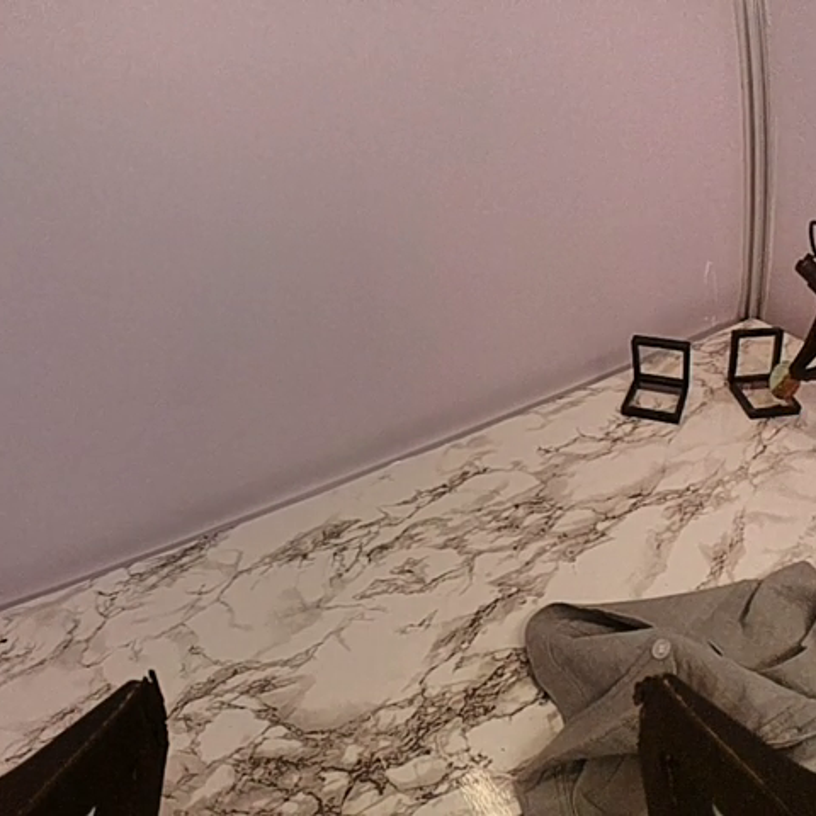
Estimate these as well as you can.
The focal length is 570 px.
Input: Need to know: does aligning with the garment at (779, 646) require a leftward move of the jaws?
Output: no
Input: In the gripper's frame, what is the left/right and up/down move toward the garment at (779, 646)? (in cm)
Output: right by 27.0, then down by 19.3
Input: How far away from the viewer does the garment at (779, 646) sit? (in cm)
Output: 32.1
